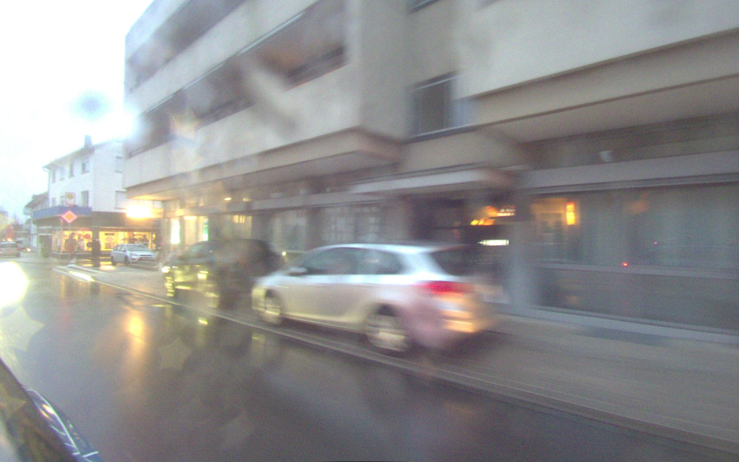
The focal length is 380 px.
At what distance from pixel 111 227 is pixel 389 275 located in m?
38.5

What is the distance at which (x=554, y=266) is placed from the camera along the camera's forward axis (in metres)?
6.77

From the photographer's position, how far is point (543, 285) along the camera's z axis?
22.7 feet

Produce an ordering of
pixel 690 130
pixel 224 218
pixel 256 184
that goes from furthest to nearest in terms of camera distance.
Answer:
pixel 224 218, pixel 256 184, pixel 690 130

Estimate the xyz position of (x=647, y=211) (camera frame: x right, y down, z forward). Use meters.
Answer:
(4.39, -0.27, 5.94)

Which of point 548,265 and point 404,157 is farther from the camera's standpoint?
point 404,157

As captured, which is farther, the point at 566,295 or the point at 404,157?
the point at 404,157

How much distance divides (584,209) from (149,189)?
16.3m

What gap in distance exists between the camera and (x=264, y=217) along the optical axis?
13.5 meters

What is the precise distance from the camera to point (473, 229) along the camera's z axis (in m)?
8.58

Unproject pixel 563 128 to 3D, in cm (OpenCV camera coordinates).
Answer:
(331, -163, 637)

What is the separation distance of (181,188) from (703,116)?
47.4ft

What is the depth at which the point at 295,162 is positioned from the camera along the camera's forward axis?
9269mm

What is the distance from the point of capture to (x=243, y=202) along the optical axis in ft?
48.3

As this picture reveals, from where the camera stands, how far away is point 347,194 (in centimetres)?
996

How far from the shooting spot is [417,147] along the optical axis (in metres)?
8.80

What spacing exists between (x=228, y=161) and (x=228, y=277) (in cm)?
445

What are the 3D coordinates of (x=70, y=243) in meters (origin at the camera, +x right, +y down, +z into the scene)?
(-26.78, 1.26, 35.10)

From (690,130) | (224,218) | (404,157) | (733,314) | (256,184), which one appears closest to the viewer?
(733,314)

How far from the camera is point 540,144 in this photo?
7.05m

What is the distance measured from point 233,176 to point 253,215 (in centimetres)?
246

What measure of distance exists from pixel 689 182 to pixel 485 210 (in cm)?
351

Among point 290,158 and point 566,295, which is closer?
point 566,295
